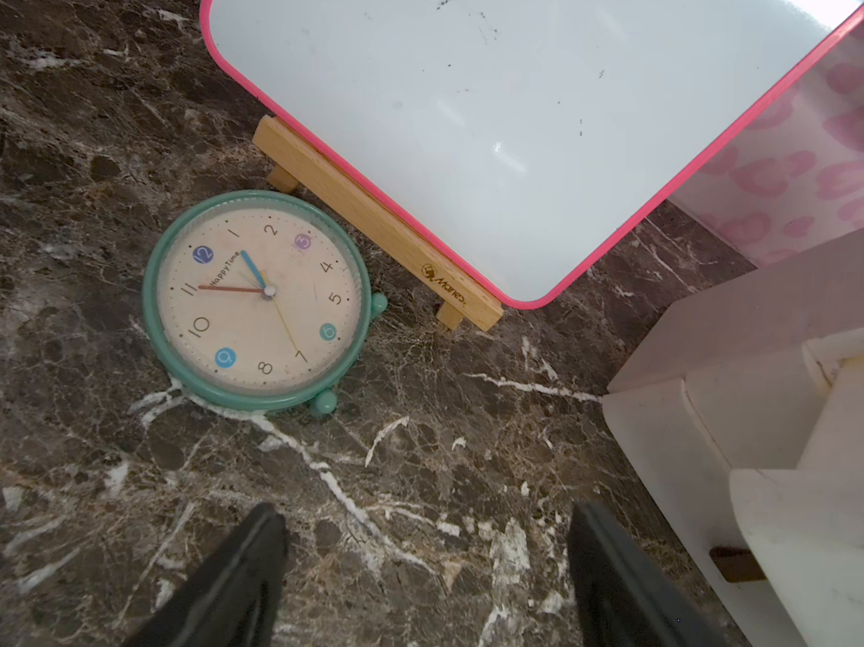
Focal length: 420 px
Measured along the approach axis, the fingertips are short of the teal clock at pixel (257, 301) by 15.1 cm.
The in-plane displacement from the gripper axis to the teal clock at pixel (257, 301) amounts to 9.8 cm to the left and 3.0 cm down.
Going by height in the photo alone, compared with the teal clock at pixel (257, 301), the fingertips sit lower.
